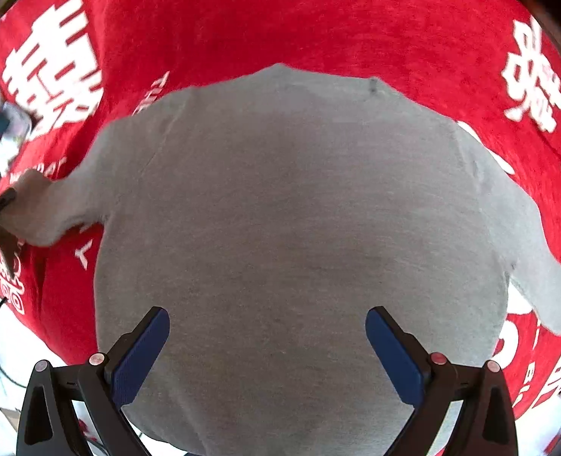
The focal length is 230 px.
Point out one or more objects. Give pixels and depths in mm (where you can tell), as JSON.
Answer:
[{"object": "red cloth", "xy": [311, 26]}, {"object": "small grey long-sleeved sweater", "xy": [292, 230], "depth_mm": 179}]

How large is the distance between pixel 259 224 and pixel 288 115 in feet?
0.376

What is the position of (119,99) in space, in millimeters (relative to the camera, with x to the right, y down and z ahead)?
(-270, -229, 286)

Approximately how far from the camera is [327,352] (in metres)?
0.159

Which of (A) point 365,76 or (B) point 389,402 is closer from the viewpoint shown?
(B) point 389,402

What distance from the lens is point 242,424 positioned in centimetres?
14.9

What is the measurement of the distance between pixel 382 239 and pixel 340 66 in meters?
0.207

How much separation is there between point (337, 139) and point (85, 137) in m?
0.402

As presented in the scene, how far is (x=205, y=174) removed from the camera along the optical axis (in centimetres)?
19.4

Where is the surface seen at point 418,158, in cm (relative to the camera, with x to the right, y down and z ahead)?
(13.5, -7.0, 19.3)

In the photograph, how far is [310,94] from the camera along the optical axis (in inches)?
8.64

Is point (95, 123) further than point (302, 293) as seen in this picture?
Yes

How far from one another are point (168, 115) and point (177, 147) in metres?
0.058

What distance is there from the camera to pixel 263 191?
0.614 feet

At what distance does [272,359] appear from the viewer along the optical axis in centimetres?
15.9

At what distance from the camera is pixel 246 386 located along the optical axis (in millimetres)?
155

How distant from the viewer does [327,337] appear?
161 millimetres

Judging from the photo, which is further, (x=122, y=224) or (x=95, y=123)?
(x=95, y=123)
